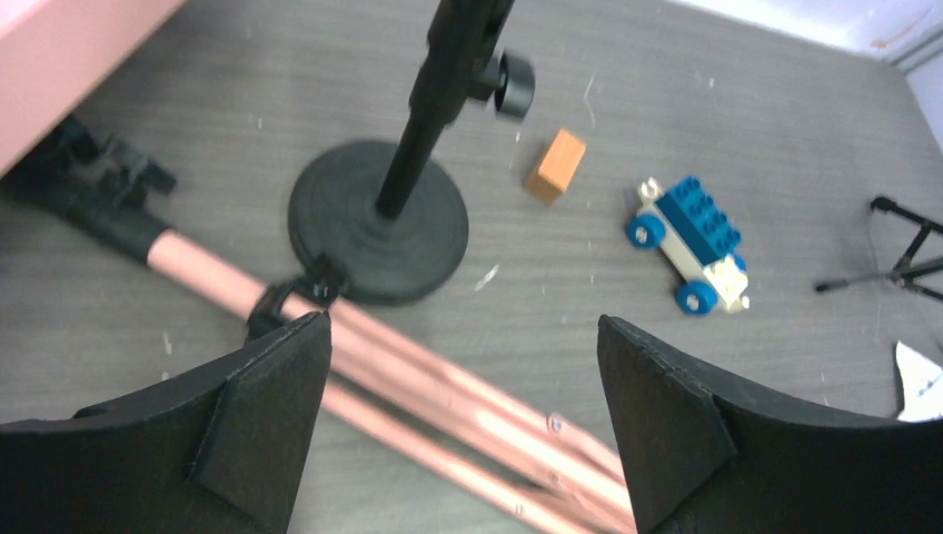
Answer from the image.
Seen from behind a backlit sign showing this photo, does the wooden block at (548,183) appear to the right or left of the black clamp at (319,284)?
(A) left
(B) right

(A) left

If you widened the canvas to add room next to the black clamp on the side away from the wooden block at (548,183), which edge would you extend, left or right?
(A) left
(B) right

(A) left

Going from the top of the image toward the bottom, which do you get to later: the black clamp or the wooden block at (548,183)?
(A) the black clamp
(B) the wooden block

(A) the black clamp

